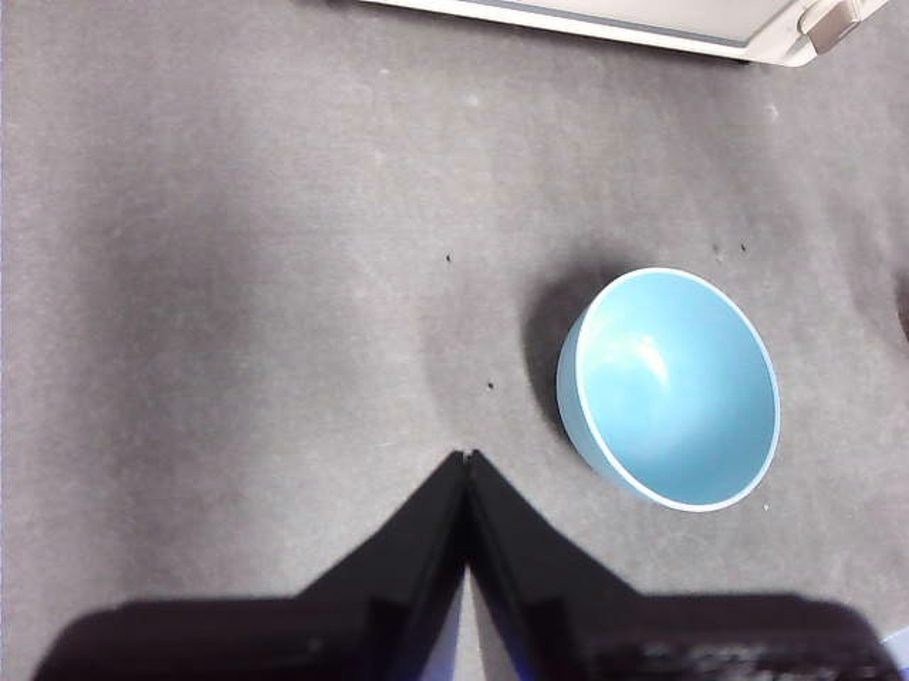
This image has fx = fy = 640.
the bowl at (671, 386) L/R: Right.
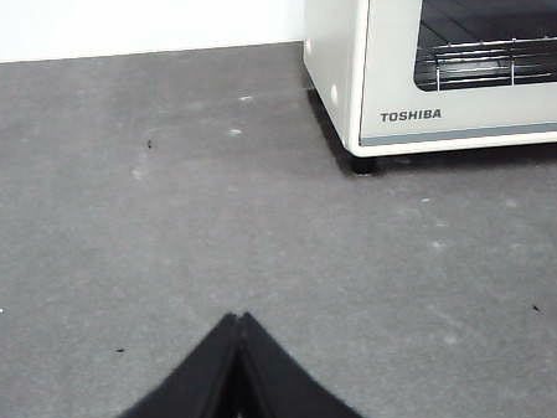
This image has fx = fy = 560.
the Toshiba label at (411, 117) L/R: Right.
